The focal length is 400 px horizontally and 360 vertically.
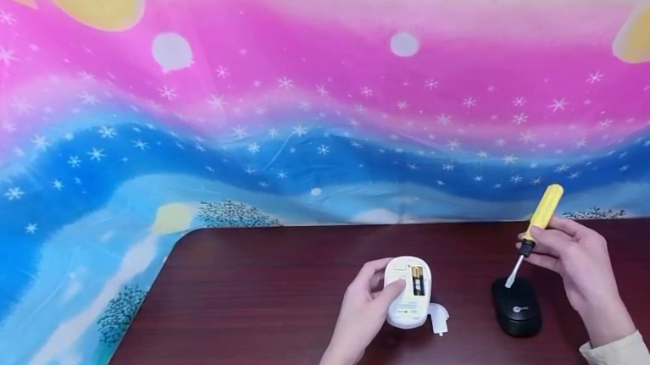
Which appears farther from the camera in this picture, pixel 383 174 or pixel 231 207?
pixel 231 207

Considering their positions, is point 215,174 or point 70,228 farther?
point 215,174

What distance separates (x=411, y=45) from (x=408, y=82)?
0.158 feet

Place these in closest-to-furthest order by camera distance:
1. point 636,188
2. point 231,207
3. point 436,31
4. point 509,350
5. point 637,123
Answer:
point 436,31 < point 637,123 < point 509,350 < point 636,188 < point 231,207

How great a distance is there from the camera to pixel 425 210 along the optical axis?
2.165 ft

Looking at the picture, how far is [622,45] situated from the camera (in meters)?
0.328

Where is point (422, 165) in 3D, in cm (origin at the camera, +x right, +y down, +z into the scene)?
(13.4, -2.7, 54.2)

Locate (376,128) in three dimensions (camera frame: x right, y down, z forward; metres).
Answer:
(0.065, -0.076, 0.508)

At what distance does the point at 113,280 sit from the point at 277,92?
367 mm

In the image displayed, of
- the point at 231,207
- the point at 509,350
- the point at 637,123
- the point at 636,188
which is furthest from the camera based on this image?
the point at 231,207

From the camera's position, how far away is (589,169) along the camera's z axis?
500 millimetres

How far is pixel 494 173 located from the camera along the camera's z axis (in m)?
0.510

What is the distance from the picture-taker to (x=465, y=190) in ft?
1.889

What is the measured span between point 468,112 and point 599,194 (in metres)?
0.336

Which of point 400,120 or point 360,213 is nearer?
point 400,120

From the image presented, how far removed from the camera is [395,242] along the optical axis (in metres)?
0.678

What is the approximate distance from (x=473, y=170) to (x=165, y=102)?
0.376 meters

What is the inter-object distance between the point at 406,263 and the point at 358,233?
0.758 feet

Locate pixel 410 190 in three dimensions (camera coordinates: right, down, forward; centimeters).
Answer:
(13.6, 1.4, 62.8)

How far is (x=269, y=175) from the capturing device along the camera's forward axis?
59.0 cm

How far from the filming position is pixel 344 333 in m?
0.422

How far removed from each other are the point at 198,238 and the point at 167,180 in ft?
0.504

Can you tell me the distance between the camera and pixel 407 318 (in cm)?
45.7
